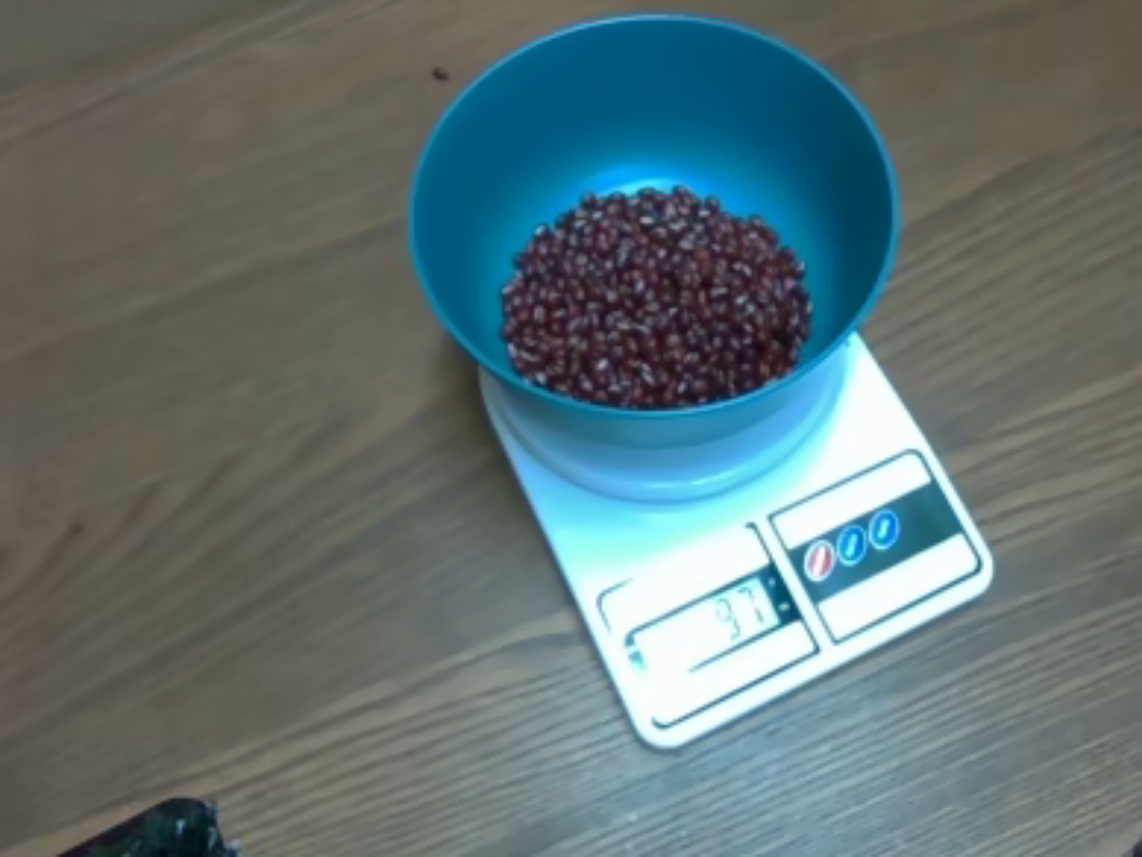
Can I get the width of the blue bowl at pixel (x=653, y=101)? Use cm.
16.4 cm
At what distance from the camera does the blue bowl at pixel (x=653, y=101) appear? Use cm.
37.7 cm
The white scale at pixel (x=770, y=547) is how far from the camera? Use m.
0.366 m
